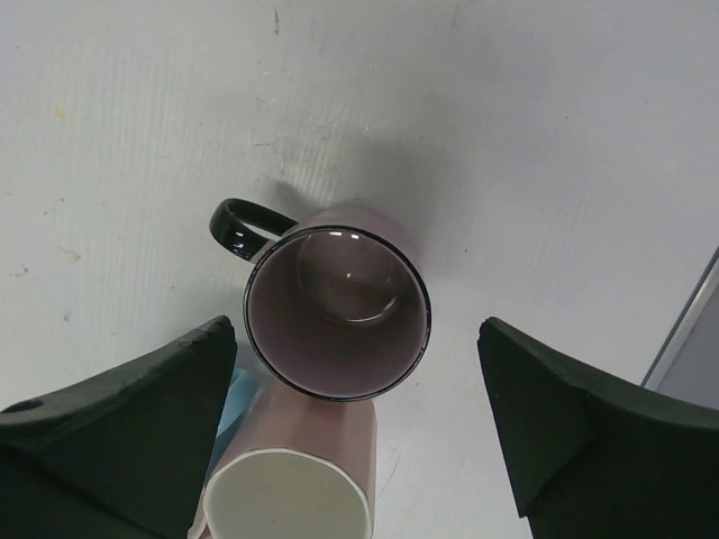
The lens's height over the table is 0.27m.
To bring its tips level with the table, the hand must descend 0.14m.
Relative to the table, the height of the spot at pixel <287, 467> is 0.11m.
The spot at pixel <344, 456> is 0.10m above the table.
